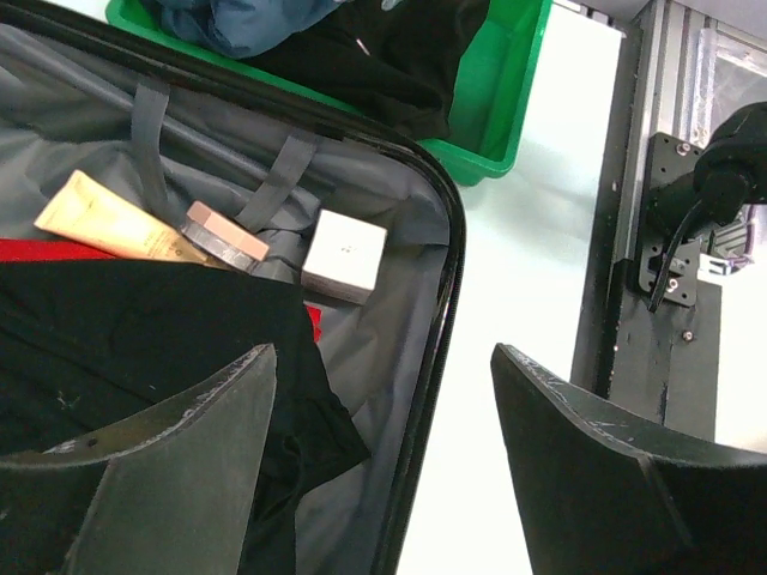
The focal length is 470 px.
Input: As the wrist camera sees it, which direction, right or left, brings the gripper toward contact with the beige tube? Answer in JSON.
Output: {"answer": "left"}
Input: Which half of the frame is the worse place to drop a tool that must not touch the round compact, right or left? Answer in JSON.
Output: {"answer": "left"}
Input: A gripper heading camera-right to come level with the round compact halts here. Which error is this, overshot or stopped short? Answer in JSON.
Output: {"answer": "overshot"}
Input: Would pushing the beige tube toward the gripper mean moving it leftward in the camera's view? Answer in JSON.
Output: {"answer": "no"}
